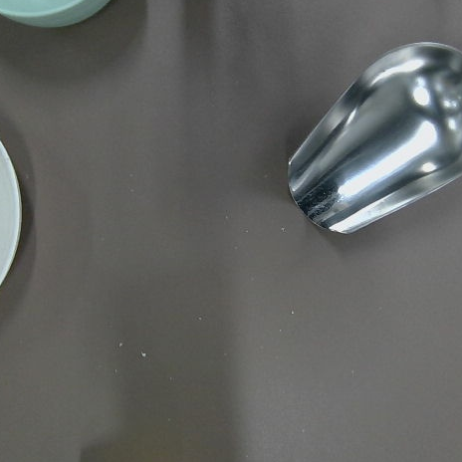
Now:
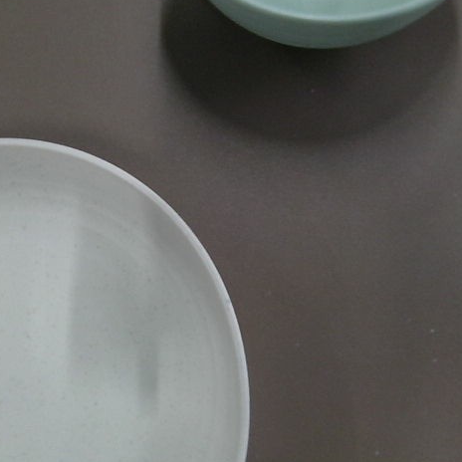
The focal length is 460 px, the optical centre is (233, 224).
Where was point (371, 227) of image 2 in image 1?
[100, 123]
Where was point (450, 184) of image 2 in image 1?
[142, 97]
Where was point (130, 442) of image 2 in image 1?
out of view
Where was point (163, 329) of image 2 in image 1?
out of view
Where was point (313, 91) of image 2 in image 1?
[69, 50]
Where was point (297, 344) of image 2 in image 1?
[63, 187]
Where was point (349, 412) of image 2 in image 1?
[89, 220]
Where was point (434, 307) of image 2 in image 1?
[132, 162]
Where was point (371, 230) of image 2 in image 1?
[100, 124]
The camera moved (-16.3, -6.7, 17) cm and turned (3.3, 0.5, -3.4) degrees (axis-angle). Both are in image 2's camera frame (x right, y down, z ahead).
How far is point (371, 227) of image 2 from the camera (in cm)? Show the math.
Match in image 1: (100, 123)
Lens distortion: small
With the camera's turn undone = (100, 123) rotated by (-3.3, -0.5, 3.4) degrees = (103, 143)
Parallax in x = 103 - 371 = -268 px
Pixels from centre = 103 - 233 = -130 px
Depth = (focal length · move right - pixels from centre · move ahead) / parallax = (460 · (-16.3) - (-130) · 17) / (-268) = (-7498 - (-2210)) / (-268) = -5288 / (-268) = 19.7 cm
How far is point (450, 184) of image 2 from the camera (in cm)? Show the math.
Match in image 1: (142, 97)
Lens distortion: small
With the camera's turn undone = (142, 97) rotated by (-3.3, -0.5, 3.4) degrees = (146, 120)
Parallax in x = 146 - 450 = -304 px
Pixels from centre = 146 - 233 = -87 px
Depth = (focal length · move right - pixels from centre · move ahead) / parallax = (460 · (-16.3) - (-87) · 17) / (-304) = (-7498 - (-1479)) / (-304) = -6019 / (-304) = 19.8 cm
